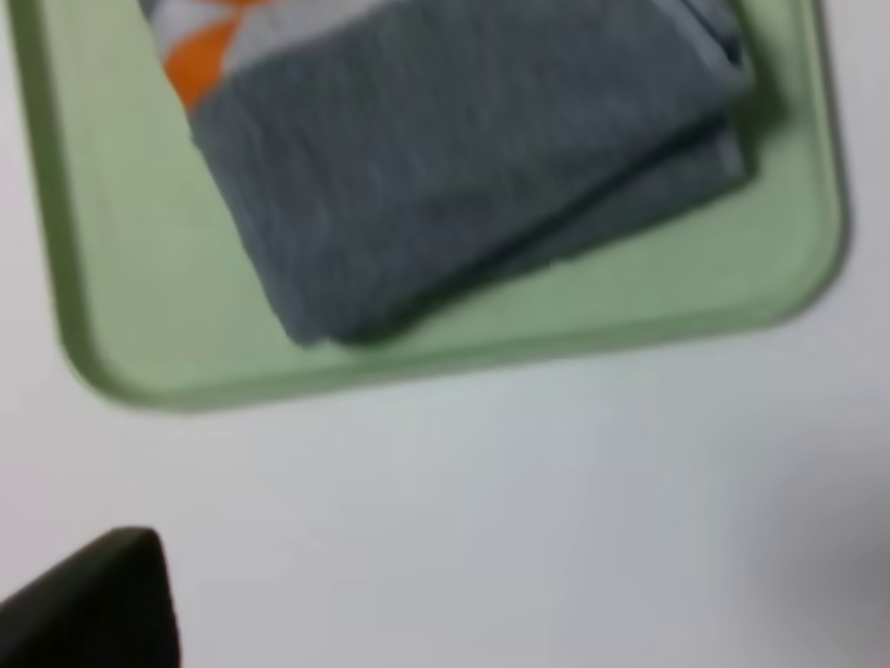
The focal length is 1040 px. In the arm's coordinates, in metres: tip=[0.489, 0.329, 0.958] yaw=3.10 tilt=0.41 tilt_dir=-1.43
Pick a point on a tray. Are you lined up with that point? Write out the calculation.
Tray: pixel (518, 323)
Where the gripper would land: (621, 423)
Error right in the picture ~ -0.034 m
Error up in the picture ~ 0.035 m
Picture right, in the arm's axes = (cos(yaw), sin(yaw)) = (cos(3.10), sin(3.10)) = (-0.999, 0.042)
Picture up, in the arm's axes = (-sin(yaw), cos(yaw)) = (-0.042, -0.999)
Move = error right * picture right + error up * picture up = -0.034 * (-0.999, 0.042) + 0.035 * (-0.042, -0.999) = (0.032, -0.036) m
Goal = tip + move = (0.489, 0.329) + (0.032, -0.036) = (0.521, 0.293) m
Length of the move = sqrt(0.032**2 + (-0.036)**2) = 0.048 m
Lined up (within 0.02 m)? 0.048 >= 0.02, so no
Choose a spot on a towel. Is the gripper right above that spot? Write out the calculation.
Towel: pixel (466, 145)
Where the gripper would land: (621, 423)
Error right in the picture ~ -0.045 m
Error up in the picture ~ 0.088 m
Picture right, in the arm's axes = (cos(yaw), sin(yaw)) = (cos(3.10), sin(3.10)) = (-0.999, 0.042)
Picture up, in the arm's axes = (-sin(yaw), cos(yaw)) = (-0.042, -0.999)
Move = error right * picture right + error up * picture up = -0.045 * (-0.999, 0.042) + 0.088 * (-0.042, -0.999) = (0.041, -0.090) m
Goal = tip + move = (0.489, 0.329) + (0.041, -0.090) = (0.530, 0.239) m
Length of the move = sqrt(0.041**2 + (-0.090)**2) = 0.099 m
Lined up (within 0.02 m)? 0.099 >= 0.02, so no
